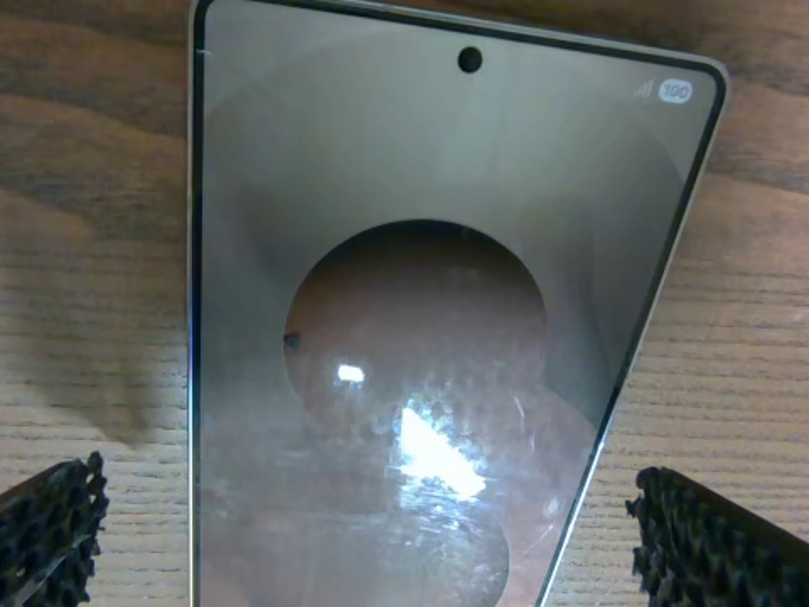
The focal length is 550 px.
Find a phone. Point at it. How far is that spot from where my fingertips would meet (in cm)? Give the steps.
Where the fingertips would meet: at (376, 498), depth ~ 9.5 cm
Phone: at (447, 161), depth ~ 8.6 cm
Ahead = object depth - fingertip depth = 8.6 - 9.5 = -0.9 cm
Right of the fingertips ~ 1.1 cm
Down from the fingertips ~ -5.6 cm
Total distance = sqrt(ahead**2 + right**2 + down**2) = sqrt((-0.9)**2 + 1.1**2 + (-5.6)**2) = 5.8 cm
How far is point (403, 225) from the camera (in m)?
0.090
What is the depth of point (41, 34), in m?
0.079
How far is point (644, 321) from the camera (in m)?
0.104
